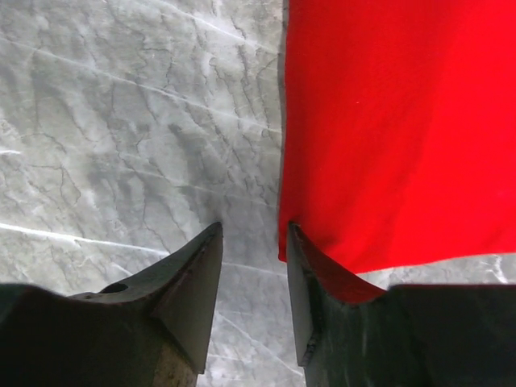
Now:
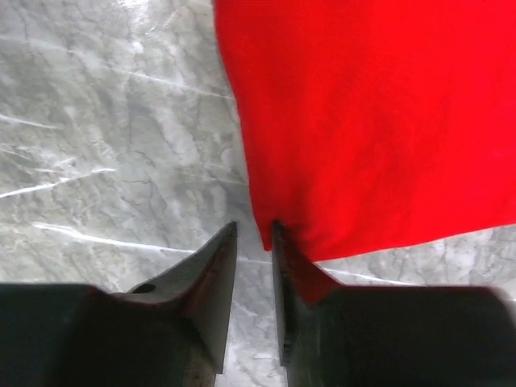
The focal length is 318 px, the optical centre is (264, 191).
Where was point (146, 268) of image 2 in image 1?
[59, 258]
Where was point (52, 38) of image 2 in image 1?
out of view
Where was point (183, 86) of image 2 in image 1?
[95, 70]
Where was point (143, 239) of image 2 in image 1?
[55, 227]
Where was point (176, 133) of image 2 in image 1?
[89, 119]
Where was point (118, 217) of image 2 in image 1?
[27, 203]
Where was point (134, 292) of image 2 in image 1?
on the gripper
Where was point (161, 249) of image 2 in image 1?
[76, 239]
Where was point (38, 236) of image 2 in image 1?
out of view
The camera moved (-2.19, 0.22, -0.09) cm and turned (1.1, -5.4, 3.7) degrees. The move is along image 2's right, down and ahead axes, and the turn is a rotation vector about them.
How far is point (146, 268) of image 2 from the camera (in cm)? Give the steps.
In image 1: (59, 258)
Lens distortion: small
Without the rotation = (59, 258) rotated by (-1.1, 5.4, -3.7) degrees = (103, 272)
Shift in x = 103 − 146 = -43 px
Pixels from centre = 103 − 264 = -161 px
Depth = (focal length × move right − pixels from centre × move ahead) / shift = (318 × (-2.19) − (-161) × (-0.09)) / (-43) = (-696.42 − 14.49) / (-43) = -710.91 / (-43) = 16.5 cm
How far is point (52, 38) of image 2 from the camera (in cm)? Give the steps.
In image 1: out of view, so can't triangulate
Depth ≈ 11.0 cm
